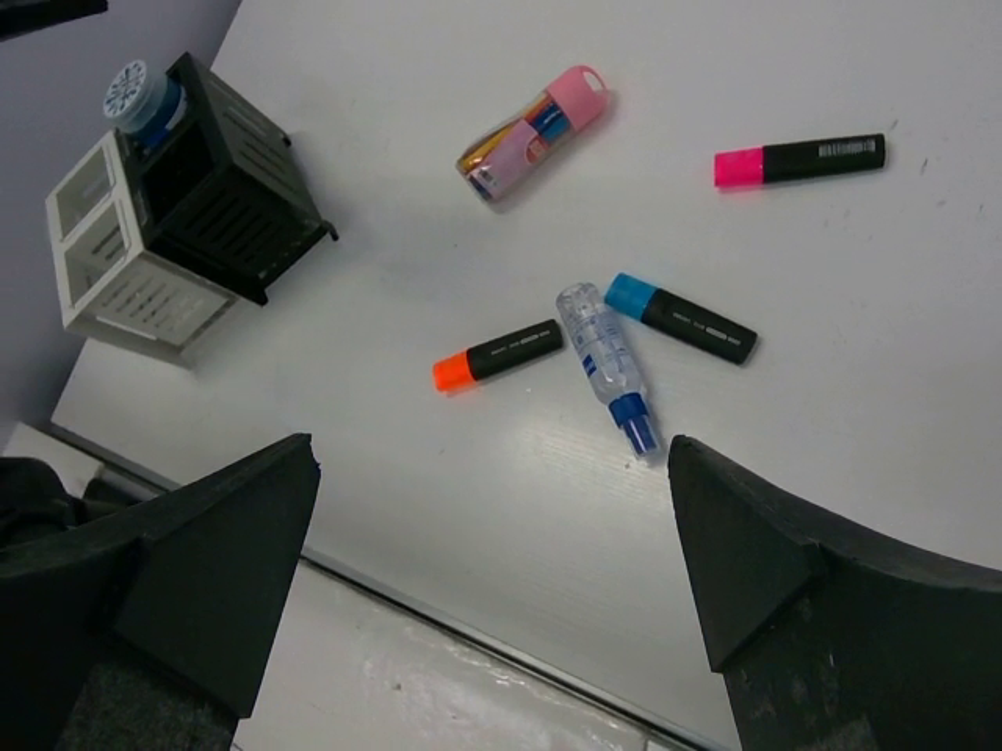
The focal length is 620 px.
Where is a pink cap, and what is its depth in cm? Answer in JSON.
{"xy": [580, 93], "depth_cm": 47.9}
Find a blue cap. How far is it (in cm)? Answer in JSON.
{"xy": [628, 296], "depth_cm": 42.5}
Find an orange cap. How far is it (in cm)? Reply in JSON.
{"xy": [450, 371], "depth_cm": 47.2}
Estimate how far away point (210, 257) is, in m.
0.553
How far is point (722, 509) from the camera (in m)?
0.111
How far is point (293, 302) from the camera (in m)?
0.599
